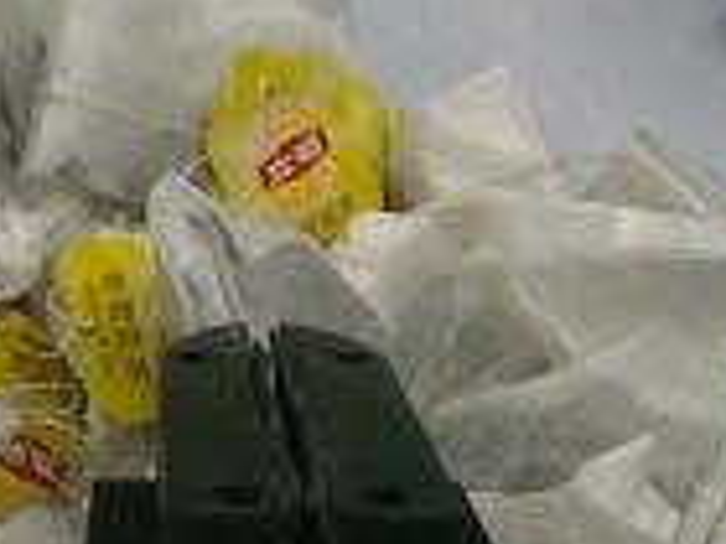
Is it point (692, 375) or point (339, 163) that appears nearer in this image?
point (692, 375)

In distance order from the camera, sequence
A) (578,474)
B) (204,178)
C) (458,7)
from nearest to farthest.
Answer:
(578,474) < (204,178) < (458,7)

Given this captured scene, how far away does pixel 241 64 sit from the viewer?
0.175m

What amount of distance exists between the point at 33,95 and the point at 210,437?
9.9 centimetres

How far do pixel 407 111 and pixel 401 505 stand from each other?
116 mm

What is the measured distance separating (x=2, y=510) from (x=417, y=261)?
7.0 cm

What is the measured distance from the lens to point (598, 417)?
0.144 metres

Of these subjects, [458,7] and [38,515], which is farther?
[458,7]

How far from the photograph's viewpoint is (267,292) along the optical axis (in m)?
0.139

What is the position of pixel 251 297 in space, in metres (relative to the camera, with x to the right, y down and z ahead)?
(-0.014, 0.003, 0.138)

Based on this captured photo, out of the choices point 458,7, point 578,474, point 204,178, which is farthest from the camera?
point 458,7

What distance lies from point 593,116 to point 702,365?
0.438 feet

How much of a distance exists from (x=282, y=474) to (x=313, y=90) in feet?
0.338

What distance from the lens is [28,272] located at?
0.150 m

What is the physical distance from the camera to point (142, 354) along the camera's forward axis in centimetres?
14.8

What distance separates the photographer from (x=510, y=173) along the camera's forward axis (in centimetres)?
18.2

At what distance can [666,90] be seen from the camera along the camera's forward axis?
0.280 m

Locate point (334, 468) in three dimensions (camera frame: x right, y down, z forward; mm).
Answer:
(-2, 15, 85)

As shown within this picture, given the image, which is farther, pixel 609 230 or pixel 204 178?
pixel 204 178

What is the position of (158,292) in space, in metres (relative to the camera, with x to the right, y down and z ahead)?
(-0.028, 0.003, 0.150)

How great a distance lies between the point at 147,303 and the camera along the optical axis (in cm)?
15.3

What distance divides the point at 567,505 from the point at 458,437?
22 mm

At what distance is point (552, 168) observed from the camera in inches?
7.20
